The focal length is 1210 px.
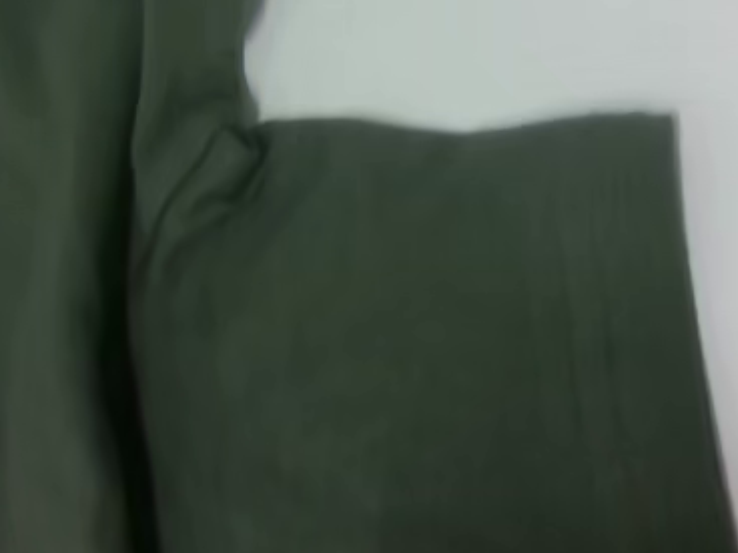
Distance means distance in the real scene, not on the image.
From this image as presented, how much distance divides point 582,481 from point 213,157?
0.293 ft

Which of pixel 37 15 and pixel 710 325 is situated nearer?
pixel 710 325

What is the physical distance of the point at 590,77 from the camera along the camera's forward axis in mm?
218

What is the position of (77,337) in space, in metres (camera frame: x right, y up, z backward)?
(-0.058, -0.012, -0.240)

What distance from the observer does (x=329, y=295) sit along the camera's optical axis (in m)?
0.229

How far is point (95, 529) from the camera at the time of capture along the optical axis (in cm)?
23.8

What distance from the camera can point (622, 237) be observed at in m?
0.213

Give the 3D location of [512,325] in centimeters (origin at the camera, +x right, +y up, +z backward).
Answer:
(2.5, -0.9, -21.9)

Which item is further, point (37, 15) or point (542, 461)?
point (37, 15)

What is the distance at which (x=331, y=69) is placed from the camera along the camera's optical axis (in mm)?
234

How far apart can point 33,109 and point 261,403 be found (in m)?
0.079

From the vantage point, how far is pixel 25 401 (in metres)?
0.246

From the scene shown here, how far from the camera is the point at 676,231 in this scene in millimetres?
211

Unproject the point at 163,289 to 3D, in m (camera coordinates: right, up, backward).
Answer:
(-0.041, -0.003, -0.239)

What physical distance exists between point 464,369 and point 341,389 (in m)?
0.023

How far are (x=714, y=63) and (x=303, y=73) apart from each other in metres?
0.075

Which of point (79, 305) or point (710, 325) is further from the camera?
point (79, 305)

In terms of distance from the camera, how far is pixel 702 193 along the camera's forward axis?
8.31 inches

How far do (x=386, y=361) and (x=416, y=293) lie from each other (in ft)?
0.045

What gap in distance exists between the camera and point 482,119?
0.224 meters

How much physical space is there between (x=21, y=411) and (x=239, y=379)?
0.049 m
